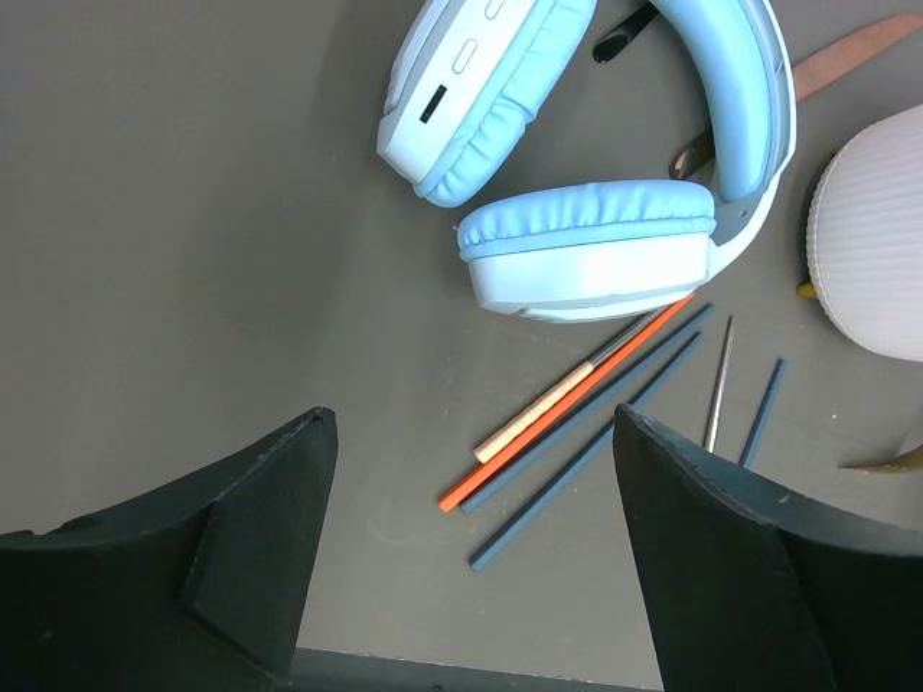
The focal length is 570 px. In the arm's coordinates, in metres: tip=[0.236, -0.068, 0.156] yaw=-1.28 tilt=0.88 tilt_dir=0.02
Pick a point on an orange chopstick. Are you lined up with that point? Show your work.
Orange chopstick: pixel (472, 482)
Going straight down, the gripper lands at: (391, 378)
Offset right in the picture ≈ 0.041 m
Offset up in the picture ≈ -0.055 m
Picture right, in the arm's axes = (cos(yaw), sin(yaw)) = (cos(-1.28), sin(-1.28)) = (0.287, -0.958)
Picture up, in the arm's axes = (-sin(yaw), cos(yaw)) = (0.958, 0.287)
Move = offset right × picture right + offset up × picture up = 0.041 × (0.287, -0.958) + (-0.055) × (0.958, 0.287) = (-0.041, -0.055) m
Target = tip + move = (0.236, -0.068) + (-0.041, -0.055) = (0.195, -0.123) m
Length of the move = √((-0.041)² + (-0.055)²) = 0.069 m
Lined up (within 0.02 m)? 0.069 ≥ 0.02, so no
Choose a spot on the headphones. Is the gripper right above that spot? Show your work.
Headphones: pixel (597, 251)
Going straight down, the gripper lands at: (391, 378)
Offset right in the picture ≈ 0.065 m
Offset up in the picture ≈ 0.054 m
Picture right, in the arm's axes = (cos(yaw), sin(yaw)) = (cos(-1.28), sin(-1.28)) = (0.287, -0.958)
Picture up, in the arm's axes = (-sin(yaw), cos(yaw)) = (0.958, 0.287)
Move = offset right × picture right + offset up × picture up = 0.065 × (0.287, -0.958) + 0.054 × (0.958, 0.287) = (0.070, -0.047) m
Target = tip + move = (0.236, -0.068) + (0.070, -0.047) = (0.306, -0.115) m
Length of the move = √(0.070² + (-0.047)²) = 0.084 m
Lined up (within 0.02 m)? 0.084 ≥ 0.02, so no
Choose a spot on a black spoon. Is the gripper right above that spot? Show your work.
Black spoon: pixel (623, 32)
Going straight down, the gripper lands at: (391, 378)
Offset right in the picture ≈ 0.126 m
Offset up in the picture ≈ 0.186 m
Picture right, in the arm's axes = (cos(yaw), sin(yaw)) = (cos(-1.28), sin(-1.28)) = (0.287, -0.958)
Picture up, in the arm's axes = (-sin(yaw), cos(yaw)) = (0.958, 0.287)
Move = offset right × picture right + offset up × picture up = 0.126 × (0.287, -0.958) + 0.186 × (0.958, 0.287) = (0.214, -0.067) m
Target = tip + move = (0.236, -0.068) + (0.214, -0.067) = (0.450, -0.135) m
Length of the move = √(0.214² + (-0.067)²) = 0.224 m
Lined up (within 0.02 m)? 0.224 ≥ 0.02, so no
